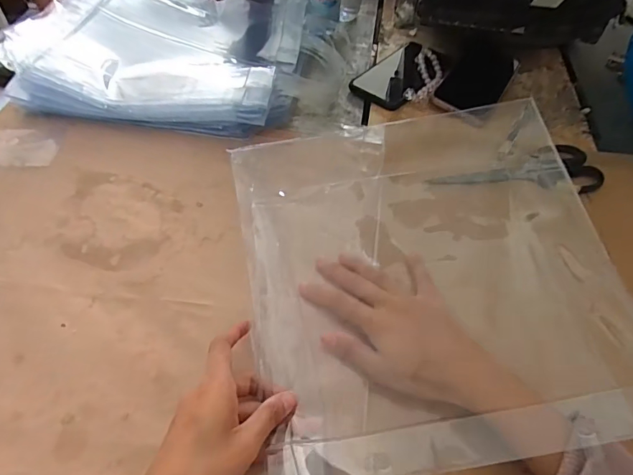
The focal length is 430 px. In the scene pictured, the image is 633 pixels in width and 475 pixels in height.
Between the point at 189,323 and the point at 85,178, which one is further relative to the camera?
the point at 85,178

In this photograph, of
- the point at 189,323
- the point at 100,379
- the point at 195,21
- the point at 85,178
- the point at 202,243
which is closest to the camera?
the point at 100,379

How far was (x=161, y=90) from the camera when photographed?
19.39 inches

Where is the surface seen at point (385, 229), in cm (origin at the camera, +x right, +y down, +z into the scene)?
(6.9, -0.8, 42.9)

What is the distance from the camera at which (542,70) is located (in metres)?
0.63

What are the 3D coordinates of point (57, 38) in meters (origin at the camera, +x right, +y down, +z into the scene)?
(-0.314, -0.241, 0.520)

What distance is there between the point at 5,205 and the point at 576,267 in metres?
0.53

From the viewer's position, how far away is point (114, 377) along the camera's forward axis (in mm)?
333

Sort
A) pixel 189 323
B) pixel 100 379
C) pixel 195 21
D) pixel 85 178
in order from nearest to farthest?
pixel 100 379
pixel 189 323
pixel 85 178
pixel 195 21

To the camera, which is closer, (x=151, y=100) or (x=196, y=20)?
(x=151, y=100)

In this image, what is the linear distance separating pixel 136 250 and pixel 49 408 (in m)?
0.15

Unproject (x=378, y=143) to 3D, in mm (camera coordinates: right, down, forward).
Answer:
(74, -112, 512)

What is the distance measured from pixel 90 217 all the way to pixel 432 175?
0.36 meters

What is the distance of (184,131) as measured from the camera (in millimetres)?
513

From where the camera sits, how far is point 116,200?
43.9cm

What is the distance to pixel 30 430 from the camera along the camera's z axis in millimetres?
309

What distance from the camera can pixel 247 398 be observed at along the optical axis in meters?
0.31

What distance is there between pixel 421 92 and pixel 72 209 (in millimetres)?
432

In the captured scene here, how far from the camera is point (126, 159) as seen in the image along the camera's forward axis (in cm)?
47.9

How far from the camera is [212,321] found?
0.37 m

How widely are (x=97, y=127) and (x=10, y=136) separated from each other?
95 mm

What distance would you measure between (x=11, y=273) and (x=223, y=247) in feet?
0.62

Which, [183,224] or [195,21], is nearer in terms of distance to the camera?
[183,224]
